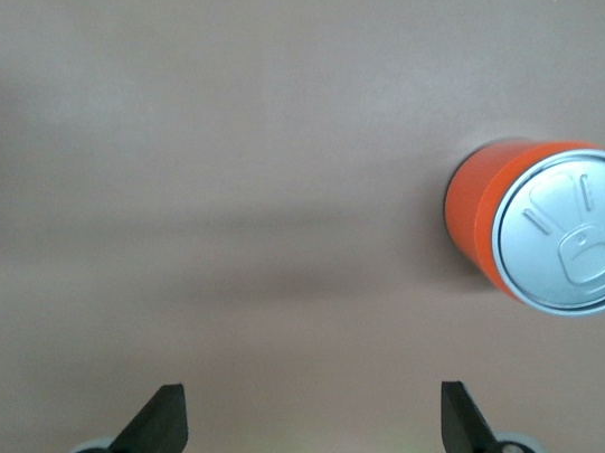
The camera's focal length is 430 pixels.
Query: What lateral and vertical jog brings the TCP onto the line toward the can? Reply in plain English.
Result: Lining up the fingers on the can means moving them 0.222 metres right and 0.040 metres up.
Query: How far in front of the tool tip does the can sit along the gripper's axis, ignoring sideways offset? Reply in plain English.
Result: For the fingertips to be even with the can, the arm must advance 0.256 metres.
